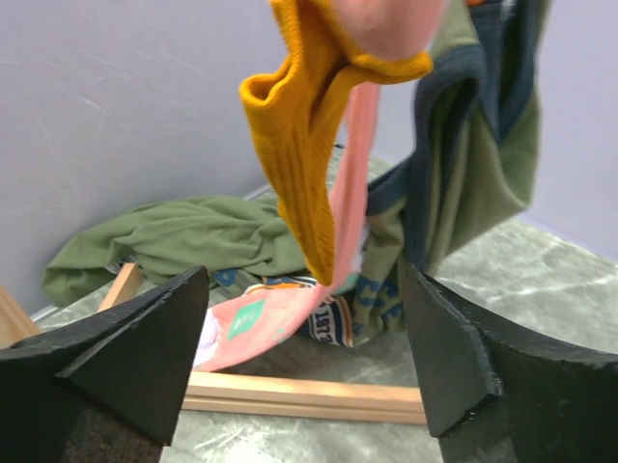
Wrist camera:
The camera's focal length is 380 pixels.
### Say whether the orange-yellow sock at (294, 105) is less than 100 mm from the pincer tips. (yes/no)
yes

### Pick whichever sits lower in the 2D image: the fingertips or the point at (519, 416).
the point at (519, 416)

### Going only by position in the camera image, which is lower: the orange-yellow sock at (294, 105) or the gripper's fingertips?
the gripper's fingertips

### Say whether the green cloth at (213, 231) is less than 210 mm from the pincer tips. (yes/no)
no

